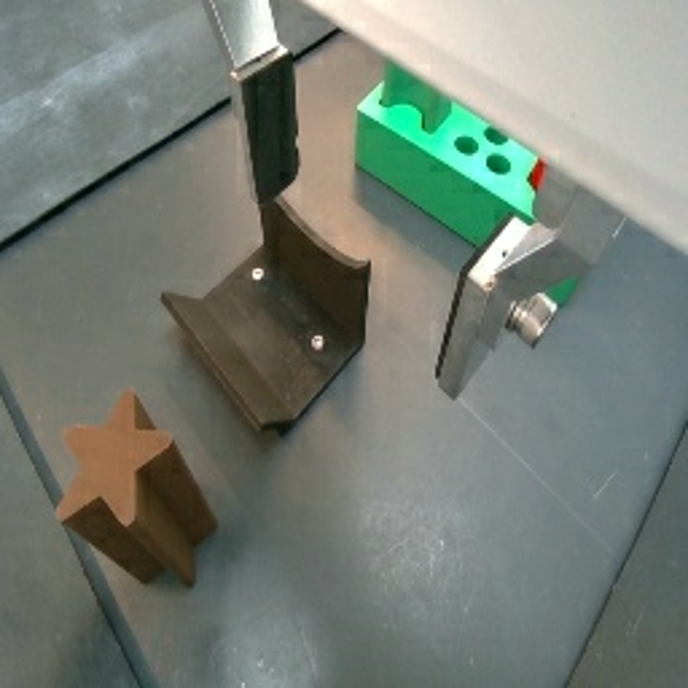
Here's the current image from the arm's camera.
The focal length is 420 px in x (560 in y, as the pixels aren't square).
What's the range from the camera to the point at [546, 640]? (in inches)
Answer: roughly 10 inches
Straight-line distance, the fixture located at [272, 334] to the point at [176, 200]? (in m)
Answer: roughly 0.17 meters
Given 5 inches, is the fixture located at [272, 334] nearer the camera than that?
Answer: no
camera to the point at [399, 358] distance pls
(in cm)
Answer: roughly 34 centimeters
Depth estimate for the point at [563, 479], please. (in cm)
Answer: roughly 30 centimeters
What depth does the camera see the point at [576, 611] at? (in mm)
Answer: roughly 260 millimeters
